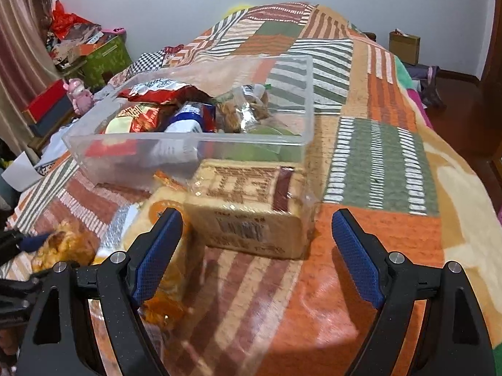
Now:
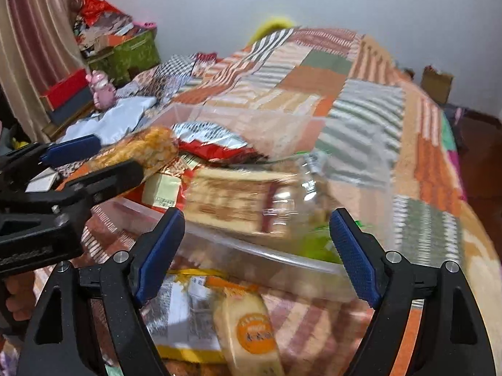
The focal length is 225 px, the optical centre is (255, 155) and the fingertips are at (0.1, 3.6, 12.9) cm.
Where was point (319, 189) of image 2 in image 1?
[258, 113]
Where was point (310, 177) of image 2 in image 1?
[244, 100]
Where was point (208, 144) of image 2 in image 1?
[159, 90]
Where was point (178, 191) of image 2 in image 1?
[130, 126]
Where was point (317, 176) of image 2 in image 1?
[251, 99]
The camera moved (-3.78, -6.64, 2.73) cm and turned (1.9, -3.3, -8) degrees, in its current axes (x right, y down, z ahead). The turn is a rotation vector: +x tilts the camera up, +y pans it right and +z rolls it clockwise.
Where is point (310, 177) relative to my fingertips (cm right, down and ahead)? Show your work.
Match in image 1: (244, 100)
Lens distortion: small
Without the rotation = (244, 100) rotated by (-1.9, 3.3, 8) degrees = (264, 108)
Shift in y = 108 − 177 = -69 px
Pixels from centre = 108 − 155 = -47 px
Depth = (focal length × move down − pixels from centre × move ahead) / shift = (225 × (-6.64) − (-47) × 2.73) / (-69) = (-1494 − (-128.31)) / (-69) = -1365.69 / (-69) = 19.8 cm
Right of the camera = (x − centre x) × depth / focal length = (310 − 255) × 19.8 / 225 = 4.8 cm
Down from the camera = (y − centre y) × depth / focal length = (177 − 155) × 19.8 / 225 = 1.9 cm
Offset = (right, down, depth) − fingertips = (4.8, 1.9, 19.8) − (0.1, 3.6, 12.9) = (4.7, -1.7, 6.9) cm
Between the fingers? no
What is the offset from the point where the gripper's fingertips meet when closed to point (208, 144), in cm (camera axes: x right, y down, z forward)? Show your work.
Match in image 1: (159, 90)
Lens distortion: too large to triangulate
Depth ≈ 20.5 cm
Right of the camera = (x − centre x) × depth / focal length = (208 − 255) × 20.5 / 225 = -4.3 cm
Down from the camera = (y − centre y) × depth / focal length = (144 − 155) × 20.5 / 225 = -1.0 cm
Offset = (right, down, depth) − fingertips = (-4.3, -1.0, 20.5) − (0.1, 3.6, 12.9) = (-4.4, -4.6, 7.6) cm
Between the fingers? no
